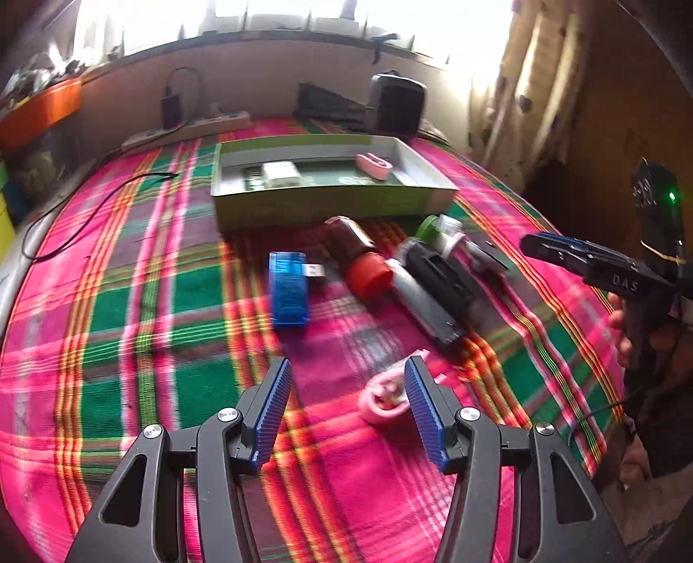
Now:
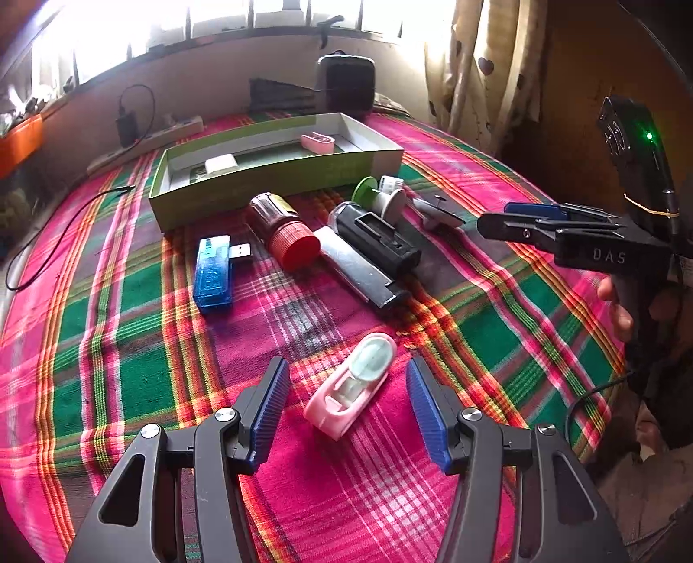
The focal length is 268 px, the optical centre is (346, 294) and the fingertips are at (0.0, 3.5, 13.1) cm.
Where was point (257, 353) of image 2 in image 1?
[334, 376]
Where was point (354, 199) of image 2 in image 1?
[419, 236]
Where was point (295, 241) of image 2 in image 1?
[377, 273]
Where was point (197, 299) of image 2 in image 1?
[274, 316]
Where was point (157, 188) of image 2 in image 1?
[215, 184]
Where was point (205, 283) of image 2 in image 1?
[282, 300]
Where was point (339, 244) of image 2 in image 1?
[408, 279]
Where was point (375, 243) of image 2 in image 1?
[441, 283]
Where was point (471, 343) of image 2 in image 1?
[508, 380]
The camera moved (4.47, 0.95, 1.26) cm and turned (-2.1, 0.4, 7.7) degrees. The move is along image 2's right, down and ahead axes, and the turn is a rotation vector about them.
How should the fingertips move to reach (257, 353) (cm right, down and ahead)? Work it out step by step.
In image 1: (334, 376)
Lens distortion: small
With the camera's turn undone = (334, 376) rotated by (2.1, -0.4, -7.7) degrees = (343, 366)
Parallax in x = 343 - 257 = 86 px
Pixels from centre = 343 - 346 = -3 px
Depth = (focal length · move right - pixels from centre · move ahead) / parallax = (268 · 4.47 - (-3) · 1.26) / 86 = (1197.96 - (-3.78)) / 86 = 1201.74 / 86 = 14.0 cm
Right of the camera ≈ -4.9 cm
Down from the camera ≈ 3.3 cm
Offset = (right, down, depth) - fingertips = (-4.9, 3.3, 14.0) - (0.0, 3.5, 13.1) = (-4.9, -0.2, 0.9) cm
Between the fingers? maybe
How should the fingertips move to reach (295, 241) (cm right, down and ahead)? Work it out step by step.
In image 1: (377, 273)
Lens distortion: small
With the camera's turn undone = (377, 273) rotated by (2.1, -0.4, -7.7) degrees = (371, 259)
Parallax in x = 371 - 295 = 76 px
Pixels from centre = 371 - 346 = 25 px
Depth = (focal length · move right - pixels from centre · move ahead) / parallax = (268 · 4.47 - 25 · 1.26) / 76 = (1197.96 - 31.5) / 76 = 1166.46 / 76 = 15.3 cm
Right of the camera = (x - centre x) · depth / focal length = (295 - 346) · 15.3 / 268 = -2.9 cm
Down from the camera = (y - centre y) · depth / focal length = (241 - 294) · 15.3 / 268 = -3.0 cm
Offset = (right, down, depth) - fingertips = (-2.9, -3.0, 15.3) - (0.0, 3.5, 13.1) = (-2.9, -6.5, 2.2) cm
Between the fingers? no
